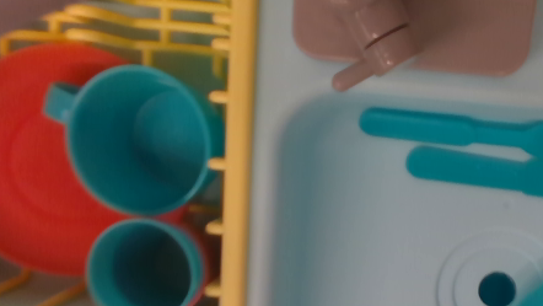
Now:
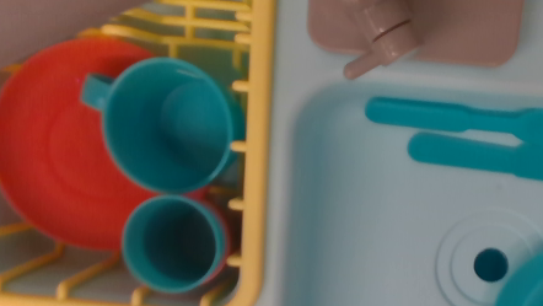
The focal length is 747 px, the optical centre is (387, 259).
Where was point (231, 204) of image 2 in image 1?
[209, 228]
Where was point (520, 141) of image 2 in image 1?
[529, 156]
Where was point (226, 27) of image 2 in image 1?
[204, 31]
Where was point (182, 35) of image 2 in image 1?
[156, 39]
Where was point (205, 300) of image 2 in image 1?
out of view
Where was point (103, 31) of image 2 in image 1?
[68, 35]
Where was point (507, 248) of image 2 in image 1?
[515, 272]
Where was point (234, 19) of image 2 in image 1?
[211, 22]
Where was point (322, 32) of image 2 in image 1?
[309, 37]
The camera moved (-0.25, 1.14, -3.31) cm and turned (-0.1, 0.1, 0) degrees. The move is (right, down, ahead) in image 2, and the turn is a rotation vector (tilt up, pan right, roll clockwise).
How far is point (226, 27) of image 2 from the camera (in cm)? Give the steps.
In image 1: (204, 31)
Lens distortion: small
With the camera's turn undone = (204, 31) rotated by (0.1, -0.1, 0) degrees = (203, 29)
Shift in x = 203 - 226 = -23 px
Pixels from centre = 203 - 387 = -184 px
Depth = (focal length × move right - pixels from centre × move ahead) / shift = (747 × (-0.25) - (-184) × (-3.31)) / (-23) = (-186.75 - 609.04) / (-23) = -795.79 / (-23) = 34.6 cm
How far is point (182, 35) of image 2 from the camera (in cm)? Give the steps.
In image 1: (156, 39)
Lens distortion: small
With the camera's turn undone = (156, 39) rotated by (0.1, -0.1, 0) degrees = (154, 37)
Shift in x = 154 - 182 = -28 px
Pixels from centre = 154 - 387 = -233 px
Depth = (focal length × move right - pixels from centre × move ahead) / shift = (747 × (-0.25) - (-233) × (-3.31)) / (-28) = (-186.75 - 771.23) / (-28) = -957.98 / (-28) = 34.2 cm
